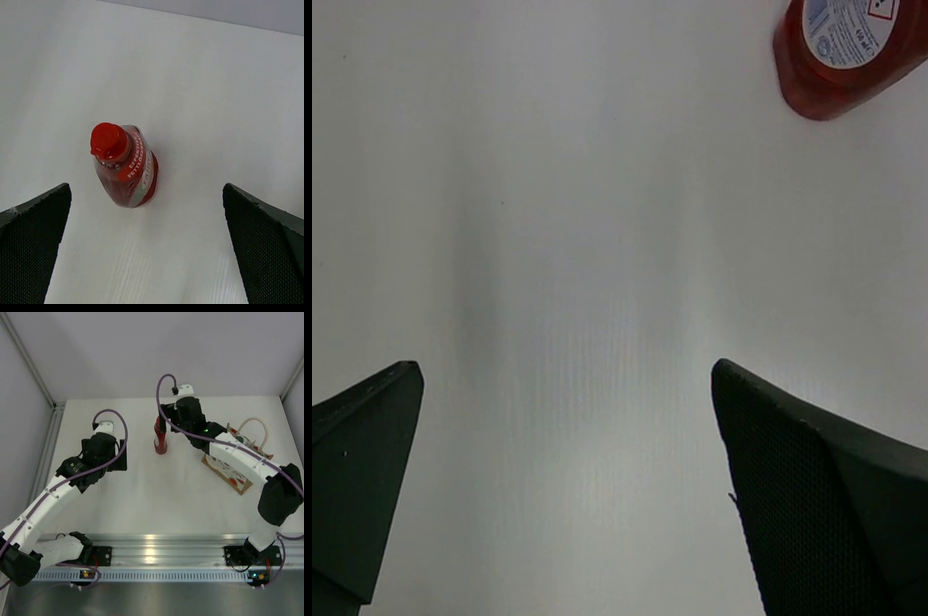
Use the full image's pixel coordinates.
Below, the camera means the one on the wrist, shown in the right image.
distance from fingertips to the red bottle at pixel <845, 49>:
26 centimetres
